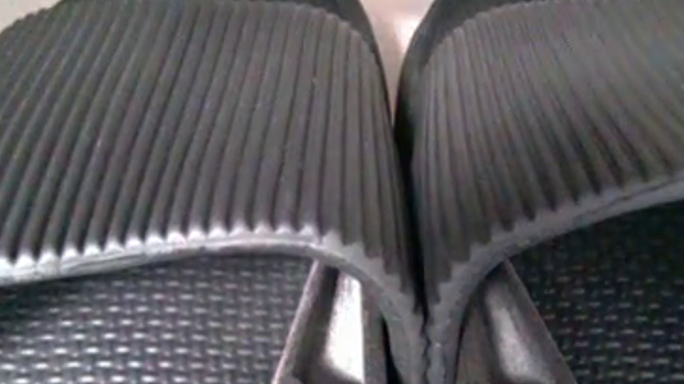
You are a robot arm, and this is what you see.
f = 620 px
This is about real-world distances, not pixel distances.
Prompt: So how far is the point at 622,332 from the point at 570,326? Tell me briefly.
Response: About 0.5 in.

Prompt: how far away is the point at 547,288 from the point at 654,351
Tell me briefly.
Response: Approximately 1.0 in.

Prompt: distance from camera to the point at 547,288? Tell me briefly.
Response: Estimated at 5.4 in.

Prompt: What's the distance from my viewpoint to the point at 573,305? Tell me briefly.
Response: 5.3 in or so.

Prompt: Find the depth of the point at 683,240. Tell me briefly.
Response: Depth: 5.6 in.

